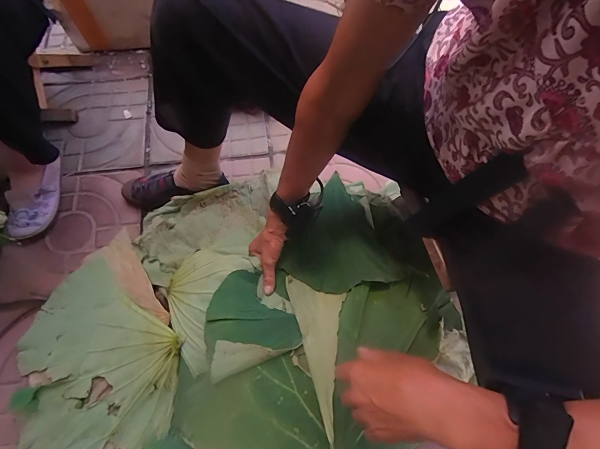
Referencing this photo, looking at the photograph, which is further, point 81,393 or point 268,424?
point 81,393

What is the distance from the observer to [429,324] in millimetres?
566

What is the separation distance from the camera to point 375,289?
570 millimetres

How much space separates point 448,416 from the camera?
261 millimetres

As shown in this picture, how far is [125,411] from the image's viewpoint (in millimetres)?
608

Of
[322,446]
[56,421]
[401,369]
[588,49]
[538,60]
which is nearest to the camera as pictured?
[588,49]

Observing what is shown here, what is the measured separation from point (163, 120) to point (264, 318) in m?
0.37

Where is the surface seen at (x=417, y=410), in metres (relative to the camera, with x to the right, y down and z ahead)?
(0.097, 0.153, 0.277)

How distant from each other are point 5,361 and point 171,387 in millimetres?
329

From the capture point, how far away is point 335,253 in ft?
2.12

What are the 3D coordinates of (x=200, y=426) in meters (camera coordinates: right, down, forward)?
(-0.149, 0.302, 0.504)

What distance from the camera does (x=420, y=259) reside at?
0.61 meters

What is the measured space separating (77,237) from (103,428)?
0.39 metres

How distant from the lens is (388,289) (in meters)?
0.57

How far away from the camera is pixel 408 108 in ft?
1.42

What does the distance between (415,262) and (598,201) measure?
0.36 m

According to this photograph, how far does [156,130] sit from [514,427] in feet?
2.93

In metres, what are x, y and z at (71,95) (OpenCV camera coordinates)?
(-0.612, -0.345, 0.903)

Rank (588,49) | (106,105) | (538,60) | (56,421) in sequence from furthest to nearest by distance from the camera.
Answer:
(106,105) > (56,421) > (538,60) > (588,49)

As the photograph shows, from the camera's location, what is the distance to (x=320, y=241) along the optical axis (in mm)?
653

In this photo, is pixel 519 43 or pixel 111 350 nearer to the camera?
pixel 519 43

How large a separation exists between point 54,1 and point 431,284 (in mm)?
1022

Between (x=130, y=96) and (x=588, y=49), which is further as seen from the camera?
(x=130, y=96)
